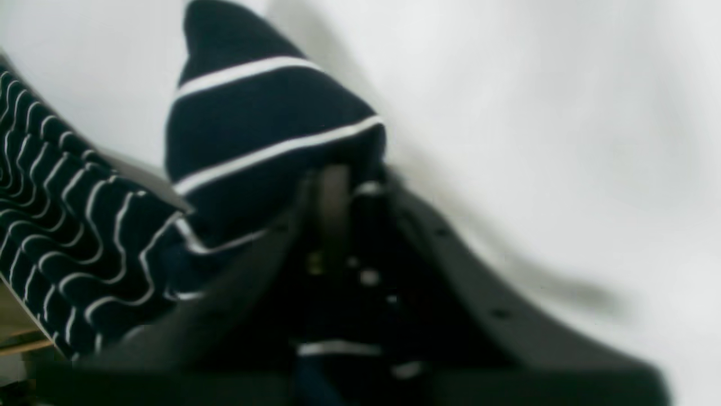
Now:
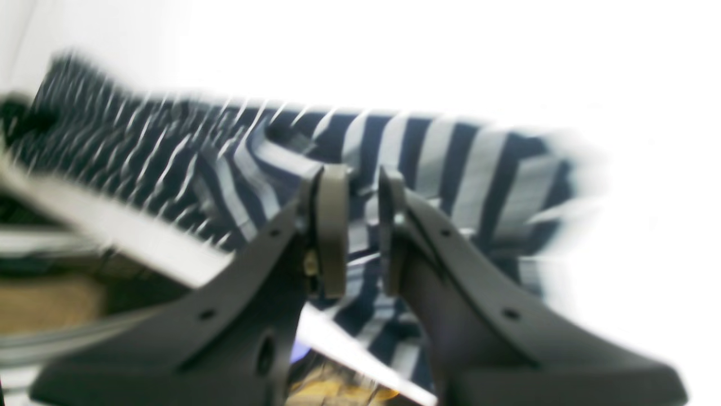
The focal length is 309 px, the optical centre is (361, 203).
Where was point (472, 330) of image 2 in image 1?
on the gripper
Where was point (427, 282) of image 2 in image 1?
on the gripper
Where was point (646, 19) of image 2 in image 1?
out of view
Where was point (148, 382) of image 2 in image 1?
on the gripper
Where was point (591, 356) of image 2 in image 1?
on the gripper
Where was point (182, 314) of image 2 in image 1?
on the gripper
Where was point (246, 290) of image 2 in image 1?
on the gripper
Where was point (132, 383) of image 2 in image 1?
on the gripper
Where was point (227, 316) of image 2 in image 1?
on the gripper
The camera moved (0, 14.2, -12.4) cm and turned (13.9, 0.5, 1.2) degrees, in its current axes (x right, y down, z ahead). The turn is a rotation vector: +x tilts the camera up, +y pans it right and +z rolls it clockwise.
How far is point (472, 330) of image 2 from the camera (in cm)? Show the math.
Same point in image 1: it moves with the camera, so can't triangulate
Depth ≈ 5.9 cm
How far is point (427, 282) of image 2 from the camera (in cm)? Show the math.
Same point in image 1: it moves with the camera, so can't triangulate
Depth ≈ 7.6 cm
